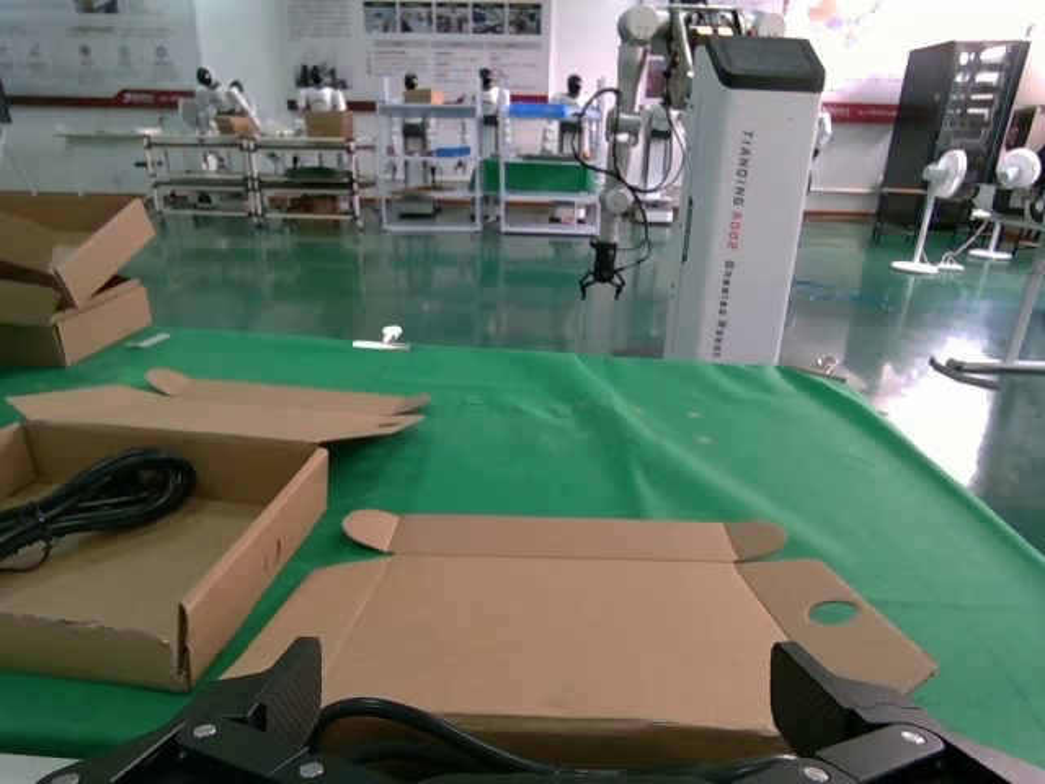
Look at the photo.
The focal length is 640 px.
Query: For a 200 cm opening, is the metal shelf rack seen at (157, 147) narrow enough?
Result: yes
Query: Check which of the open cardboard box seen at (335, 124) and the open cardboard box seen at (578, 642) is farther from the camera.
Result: open cardboard box seen at (335, 124)
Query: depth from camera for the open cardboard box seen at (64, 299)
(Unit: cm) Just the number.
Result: 70.3
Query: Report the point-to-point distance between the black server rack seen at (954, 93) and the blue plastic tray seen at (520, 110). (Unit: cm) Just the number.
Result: 301.2
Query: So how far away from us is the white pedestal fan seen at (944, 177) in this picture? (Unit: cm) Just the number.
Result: 404.8
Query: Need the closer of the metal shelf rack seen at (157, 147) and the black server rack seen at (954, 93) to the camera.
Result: black server rack
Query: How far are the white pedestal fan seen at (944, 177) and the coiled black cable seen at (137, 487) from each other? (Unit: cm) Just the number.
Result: 488.1
